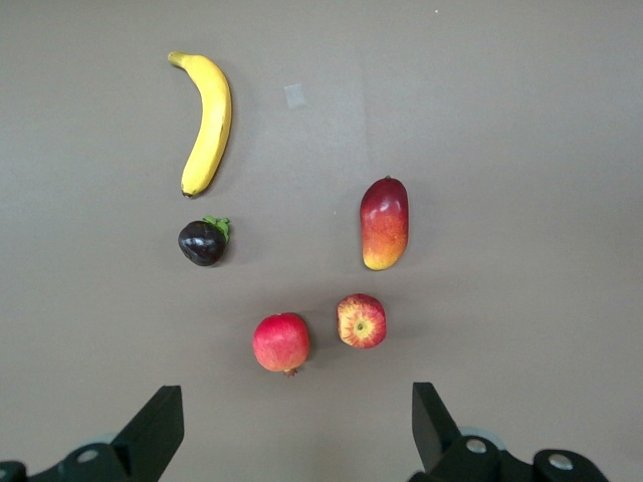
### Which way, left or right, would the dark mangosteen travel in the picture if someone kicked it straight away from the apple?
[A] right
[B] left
[B]

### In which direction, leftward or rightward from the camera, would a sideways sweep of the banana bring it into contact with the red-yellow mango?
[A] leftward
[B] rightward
[B]

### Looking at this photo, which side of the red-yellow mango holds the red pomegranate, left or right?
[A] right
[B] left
[B]

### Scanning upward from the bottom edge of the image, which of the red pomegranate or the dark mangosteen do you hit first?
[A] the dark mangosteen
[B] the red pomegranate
[B]

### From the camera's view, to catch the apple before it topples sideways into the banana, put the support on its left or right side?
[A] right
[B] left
[B]

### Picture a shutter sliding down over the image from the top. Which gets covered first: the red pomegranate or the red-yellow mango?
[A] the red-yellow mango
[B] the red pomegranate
[A]

